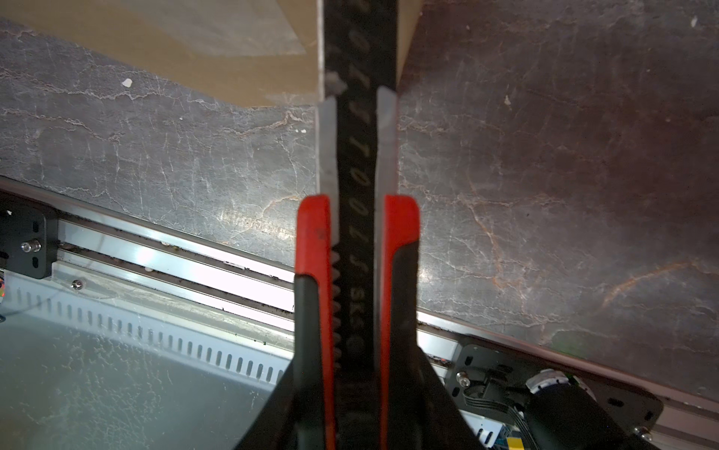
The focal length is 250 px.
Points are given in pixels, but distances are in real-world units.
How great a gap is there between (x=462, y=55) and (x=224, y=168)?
0.22m

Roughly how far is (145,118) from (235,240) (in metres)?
0.13

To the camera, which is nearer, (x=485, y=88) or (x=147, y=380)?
(x=485, y=88)

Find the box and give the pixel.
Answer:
(155,50)

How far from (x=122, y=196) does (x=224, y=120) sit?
125 mm

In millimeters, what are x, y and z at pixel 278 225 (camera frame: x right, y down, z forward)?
(-71, 6, 238)

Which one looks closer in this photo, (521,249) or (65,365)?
(521,249)

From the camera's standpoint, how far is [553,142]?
8.29 inches

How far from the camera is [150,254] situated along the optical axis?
25.1cm

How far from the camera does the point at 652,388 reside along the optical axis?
24.7cm

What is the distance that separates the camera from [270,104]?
213 millimetres

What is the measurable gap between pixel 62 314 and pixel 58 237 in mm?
80

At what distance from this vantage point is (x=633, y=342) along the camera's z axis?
0.24 meters

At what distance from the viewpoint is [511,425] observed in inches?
10.13

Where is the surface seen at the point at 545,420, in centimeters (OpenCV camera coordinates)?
(14.7, 14.5, 19.4)

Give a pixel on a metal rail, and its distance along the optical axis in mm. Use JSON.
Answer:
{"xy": [175, 260], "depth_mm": 251}

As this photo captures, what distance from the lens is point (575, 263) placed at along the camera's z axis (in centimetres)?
22.9

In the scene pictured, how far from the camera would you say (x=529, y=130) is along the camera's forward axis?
0.21 metres
